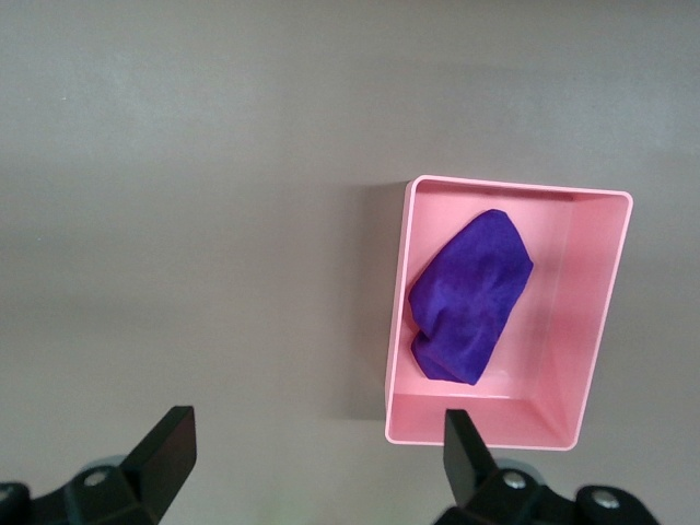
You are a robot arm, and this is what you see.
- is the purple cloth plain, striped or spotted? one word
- Plain
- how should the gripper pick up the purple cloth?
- Pinch a raised fold of the fabric and lift it straight up.
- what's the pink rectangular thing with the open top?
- A plastic bin
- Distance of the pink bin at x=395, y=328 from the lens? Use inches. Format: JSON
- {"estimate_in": 20.1}
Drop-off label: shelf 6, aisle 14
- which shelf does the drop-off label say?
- Shelf 6
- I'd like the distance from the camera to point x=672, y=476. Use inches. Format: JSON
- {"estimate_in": 25.9}
